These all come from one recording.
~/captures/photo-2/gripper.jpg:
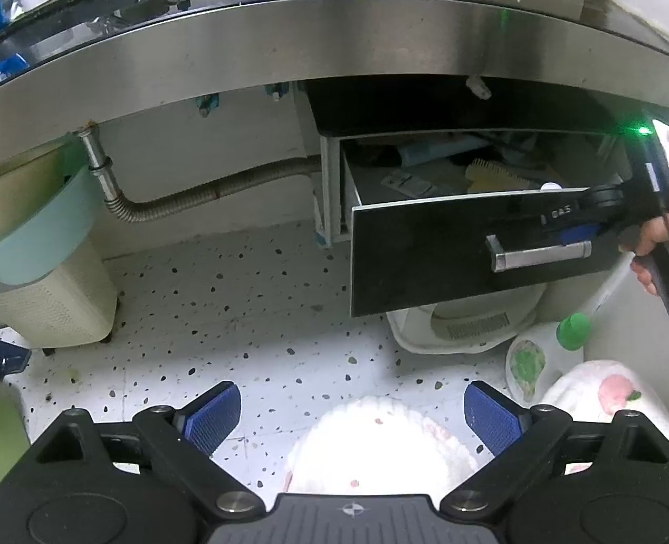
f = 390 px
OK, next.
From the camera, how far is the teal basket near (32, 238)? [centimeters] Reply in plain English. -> Estimated at 49.7 centimeters.
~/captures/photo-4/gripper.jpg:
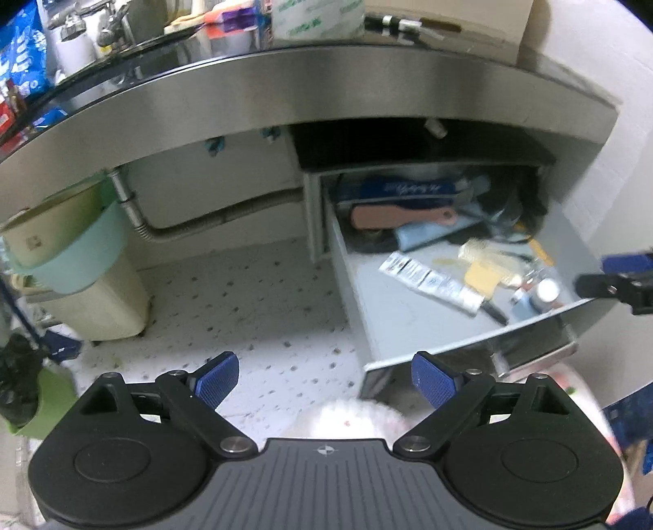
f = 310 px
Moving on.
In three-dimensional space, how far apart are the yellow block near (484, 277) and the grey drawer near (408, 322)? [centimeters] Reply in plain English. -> Approximately 14.2 centimeters.
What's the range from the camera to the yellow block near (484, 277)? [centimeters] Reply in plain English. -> 41.7 centimeters from the camera.
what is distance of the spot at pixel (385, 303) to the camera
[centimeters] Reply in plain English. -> Maybe 42.0 centimeters.
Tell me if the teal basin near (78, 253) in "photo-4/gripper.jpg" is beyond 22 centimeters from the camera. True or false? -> true
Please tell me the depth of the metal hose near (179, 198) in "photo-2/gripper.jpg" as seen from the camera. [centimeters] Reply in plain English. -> It's 68.5 centimeters away.
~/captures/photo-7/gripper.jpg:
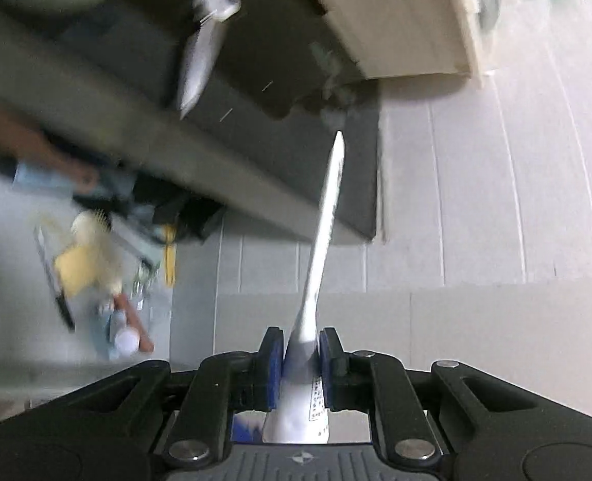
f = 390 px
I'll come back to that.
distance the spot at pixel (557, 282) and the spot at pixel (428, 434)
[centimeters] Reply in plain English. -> That's roughly 40.3 centimeters.
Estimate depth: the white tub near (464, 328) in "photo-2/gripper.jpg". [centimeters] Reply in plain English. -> 75.0 centimeters.
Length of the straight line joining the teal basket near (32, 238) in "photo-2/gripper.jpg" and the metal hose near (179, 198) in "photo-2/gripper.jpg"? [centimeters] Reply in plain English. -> About 28.7 centimeters, straight-line.
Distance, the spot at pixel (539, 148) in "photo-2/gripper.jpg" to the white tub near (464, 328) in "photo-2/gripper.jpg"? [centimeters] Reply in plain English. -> approx 39.7 centimeters
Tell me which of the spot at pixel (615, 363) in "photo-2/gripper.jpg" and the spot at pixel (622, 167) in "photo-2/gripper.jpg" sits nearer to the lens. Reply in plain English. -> The closer one is the spot at pixel (615, 363) in "photo-2/gripper.jpg".
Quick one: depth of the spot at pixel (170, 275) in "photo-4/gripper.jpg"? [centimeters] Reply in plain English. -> Roughly 99.7 centimeters from the viewpoint.
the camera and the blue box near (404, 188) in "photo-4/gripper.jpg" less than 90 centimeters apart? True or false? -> true
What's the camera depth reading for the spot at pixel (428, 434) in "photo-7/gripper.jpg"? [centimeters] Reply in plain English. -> The depth is 6.2 centimeters.
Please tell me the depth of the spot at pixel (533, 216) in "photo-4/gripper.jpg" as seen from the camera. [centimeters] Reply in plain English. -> Roughly 45.1 centimeters.
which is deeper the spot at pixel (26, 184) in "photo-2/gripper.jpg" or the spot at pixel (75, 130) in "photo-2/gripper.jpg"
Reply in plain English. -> The spot at pixel (26, 184) in "photo-2/gripper.jpg" is further.
